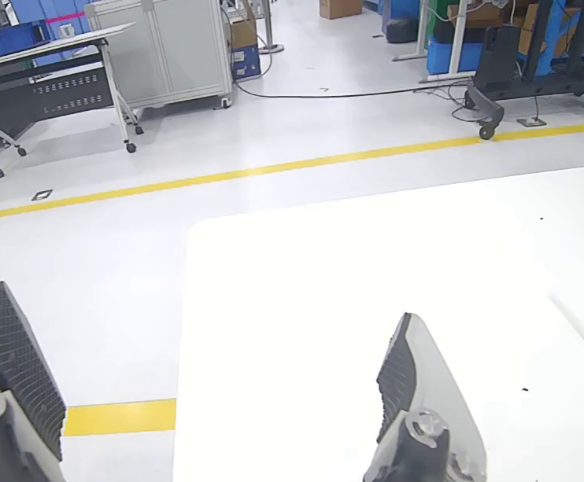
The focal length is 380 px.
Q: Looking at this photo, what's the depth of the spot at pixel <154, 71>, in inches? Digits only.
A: 121.7
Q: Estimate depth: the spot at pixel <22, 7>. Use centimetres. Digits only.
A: 438.5
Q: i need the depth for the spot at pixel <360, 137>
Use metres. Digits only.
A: 2.508
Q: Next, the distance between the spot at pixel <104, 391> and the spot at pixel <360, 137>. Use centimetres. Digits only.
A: 205.0
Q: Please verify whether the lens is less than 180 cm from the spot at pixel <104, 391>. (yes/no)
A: Yes.
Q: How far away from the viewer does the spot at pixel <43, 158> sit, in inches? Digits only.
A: 113.1
